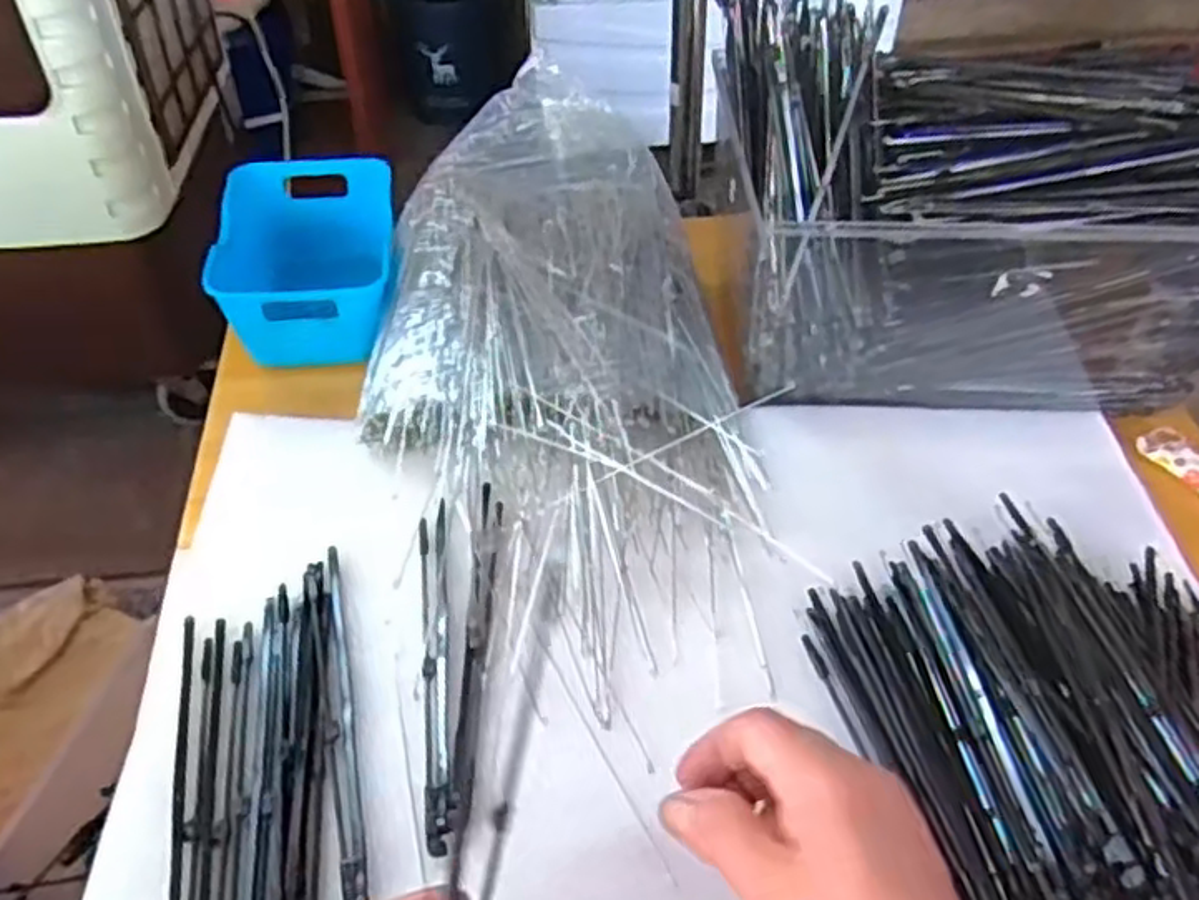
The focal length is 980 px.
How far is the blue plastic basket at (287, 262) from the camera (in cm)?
63.3
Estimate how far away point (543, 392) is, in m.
0.504
